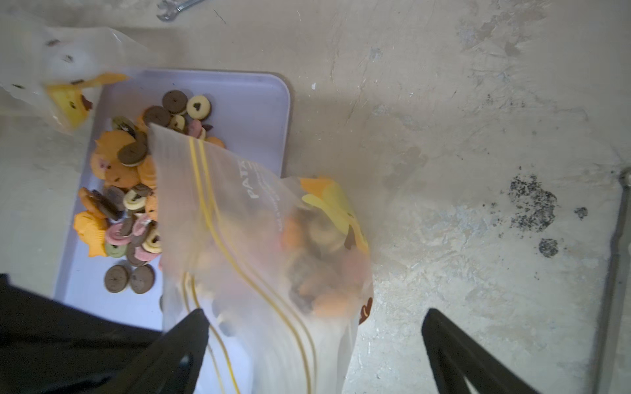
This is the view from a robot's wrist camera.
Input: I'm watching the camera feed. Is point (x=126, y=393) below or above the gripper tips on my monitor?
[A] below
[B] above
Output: A
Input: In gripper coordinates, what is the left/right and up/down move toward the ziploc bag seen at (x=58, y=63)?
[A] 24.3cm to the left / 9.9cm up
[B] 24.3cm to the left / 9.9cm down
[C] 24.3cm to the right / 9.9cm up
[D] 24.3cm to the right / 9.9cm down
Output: A
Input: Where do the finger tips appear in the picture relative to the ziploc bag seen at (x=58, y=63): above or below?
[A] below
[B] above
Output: A
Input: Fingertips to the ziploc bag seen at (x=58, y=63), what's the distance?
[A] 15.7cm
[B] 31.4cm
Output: B
